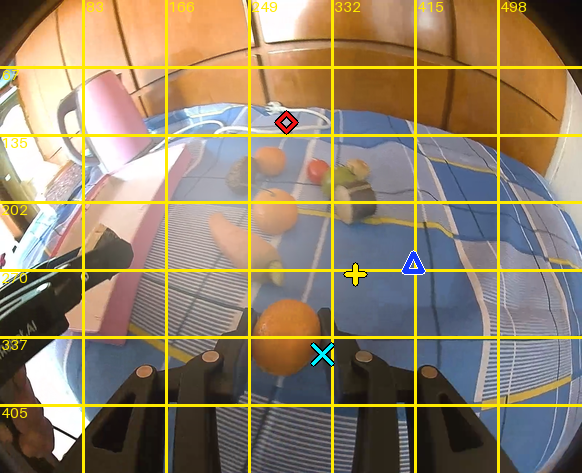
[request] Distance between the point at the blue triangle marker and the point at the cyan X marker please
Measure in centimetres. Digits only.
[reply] 10.8
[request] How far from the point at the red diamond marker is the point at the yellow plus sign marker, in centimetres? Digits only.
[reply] 30.2
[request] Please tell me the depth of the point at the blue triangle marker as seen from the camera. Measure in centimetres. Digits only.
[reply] 15.4
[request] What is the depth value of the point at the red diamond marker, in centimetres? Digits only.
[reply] 33.4
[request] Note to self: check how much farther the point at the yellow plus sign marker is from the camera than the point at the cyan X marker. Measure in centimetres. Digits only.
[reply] 6.0
